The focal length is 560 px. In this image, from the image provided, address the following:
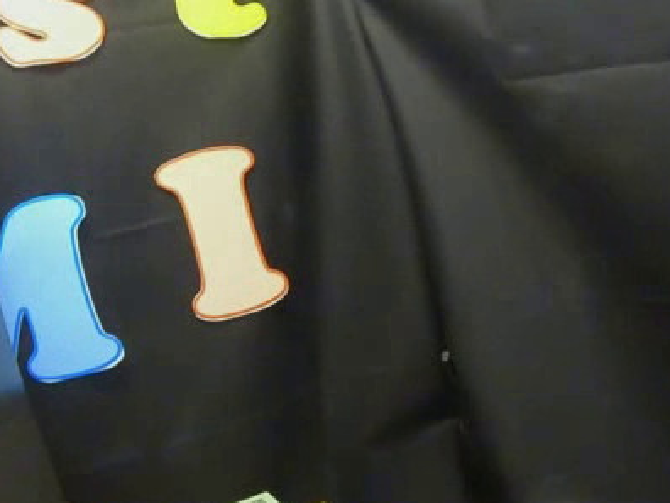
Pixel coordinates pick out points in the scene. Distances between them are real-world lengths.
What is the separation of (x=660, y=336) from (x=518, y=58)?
0.51 metres

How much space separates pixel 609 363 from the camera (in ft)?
2.38

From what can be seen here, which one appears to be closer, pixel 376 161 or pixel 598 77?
pixel 598 77

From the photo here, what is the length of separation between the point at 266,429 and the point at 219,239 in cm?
37.3

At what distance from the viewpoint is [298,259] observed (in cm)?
92.5

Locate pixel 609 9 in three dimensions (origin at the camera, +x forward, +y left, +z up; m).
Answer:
(0.660, -0.427, 0.414)

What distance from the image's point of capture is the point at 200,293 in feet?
2.75

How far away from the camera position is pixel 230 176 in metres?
0.88

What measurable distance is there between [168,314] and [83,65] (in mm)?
484

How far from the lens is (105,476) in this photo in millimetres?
716

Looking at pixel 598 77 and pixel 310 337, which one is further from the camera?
pixel 310 337

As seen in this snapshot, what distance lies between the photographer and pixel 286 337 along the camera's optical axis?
899 millimetres

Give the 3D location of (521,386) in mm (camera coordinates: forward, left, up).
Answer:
(817, -310, -236)

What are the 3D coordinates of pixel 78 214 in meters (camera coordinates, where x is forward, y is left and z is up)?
(0.740, 0.376, 0.070)

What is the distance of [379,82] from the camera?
0.94m

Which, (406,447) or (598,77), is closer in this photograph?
(598,77)

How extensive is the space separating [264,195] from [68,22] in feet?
1.57

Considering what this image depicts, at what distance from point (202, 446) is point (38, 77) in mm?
731

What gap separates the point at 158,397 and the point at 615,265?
0.73 metres

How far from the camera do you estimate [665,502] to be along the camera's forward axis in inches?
25.61

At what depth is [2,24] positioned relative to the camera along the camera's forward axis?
2.239 ft
